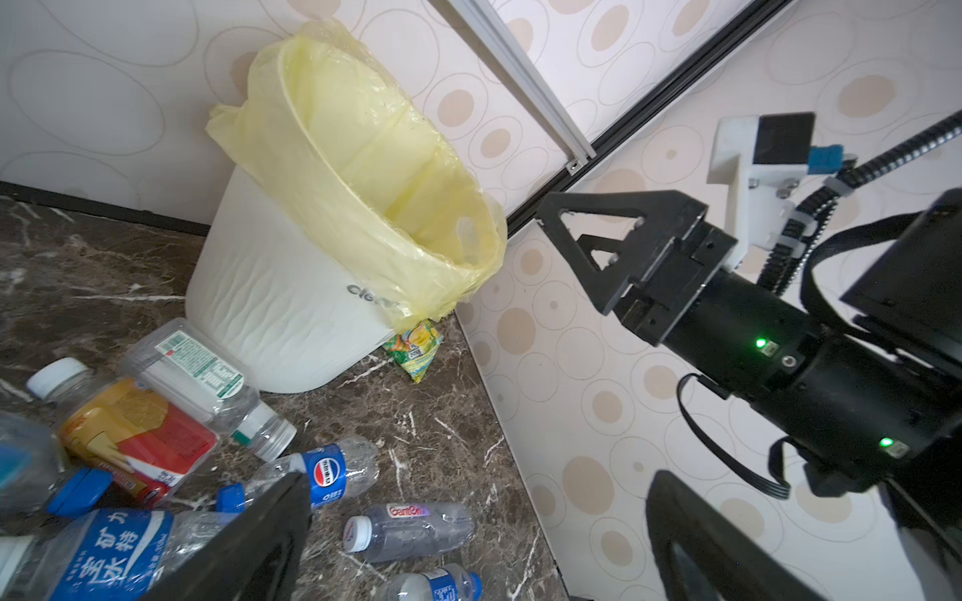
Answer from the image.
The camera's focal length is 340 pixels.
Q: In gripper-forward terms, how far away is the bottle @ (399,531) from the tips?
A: The forward offset of the bottle @ (399,531) from the gripper's fingertips along the gripper's axis is 178 millimetres.
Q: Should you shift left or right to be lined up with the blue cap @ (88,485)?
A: Aligning the TCP with the blue cap @ (88,485) requires a shift to the left.
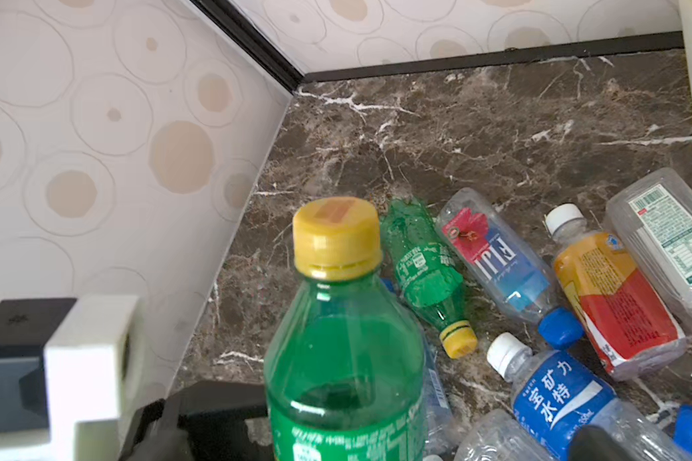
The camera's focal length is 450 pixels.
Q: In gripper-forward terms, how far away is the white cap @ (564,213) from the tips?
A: The forward offset of the white cap @ (564,213) from the gripper's fingertips along the gripper's axis is 277 millimetres.
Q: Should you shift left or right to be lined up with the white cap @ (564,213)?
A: Aligning the TCP with the white cap @ (564,213) requires a shift to the right.
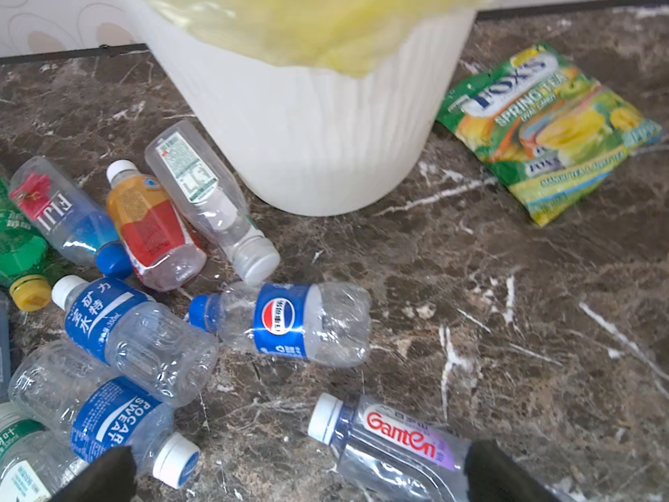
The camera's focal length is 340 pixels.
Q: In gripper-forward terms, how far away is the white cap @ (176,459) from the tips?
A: The forward offset of the white cap @ (176,459) from the gripper's fingertips along the gripper's axis is 107 millimetres.
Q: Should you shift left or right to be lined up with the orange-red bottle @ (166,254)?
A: Aligning the TCP with the orange-red bottle @ (166,254) requires a shift to the left.
